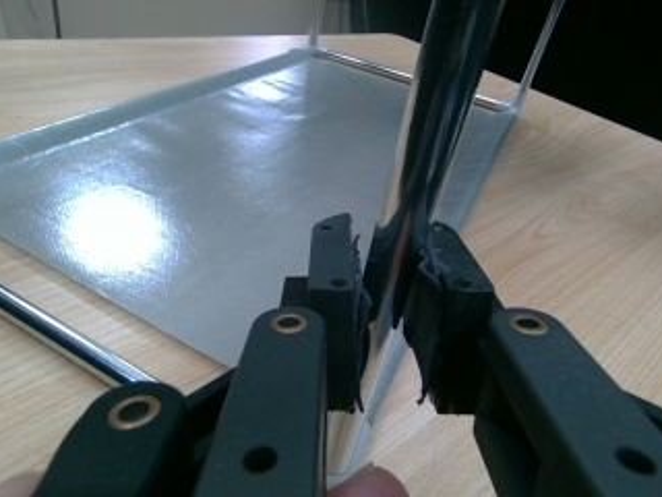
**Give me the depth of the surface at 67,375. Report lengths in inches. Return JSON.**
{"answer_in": 6.6}

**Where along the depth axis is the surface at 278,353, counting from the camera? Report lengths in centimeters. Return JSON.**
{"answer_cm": 6.7}

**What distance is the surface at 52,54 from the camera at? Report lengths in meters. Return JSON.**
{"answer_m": 0.428}

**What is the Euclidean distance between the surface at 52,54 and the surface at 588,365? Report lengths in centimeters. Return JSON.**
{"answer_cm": 51.5}

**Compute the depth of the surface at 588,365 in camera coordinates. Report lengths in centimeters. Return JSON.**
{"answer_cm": 6.3}

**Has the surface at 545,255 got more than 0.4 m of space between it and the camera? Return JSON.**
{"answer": false}

